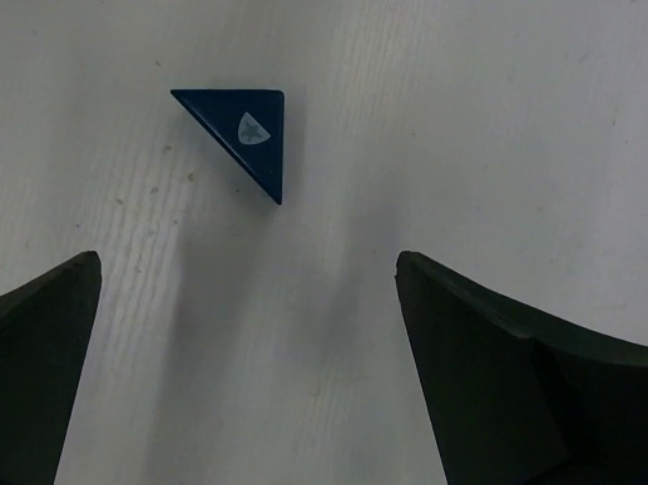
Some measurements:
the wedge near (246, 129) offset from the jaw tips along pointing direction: 0.044 metres
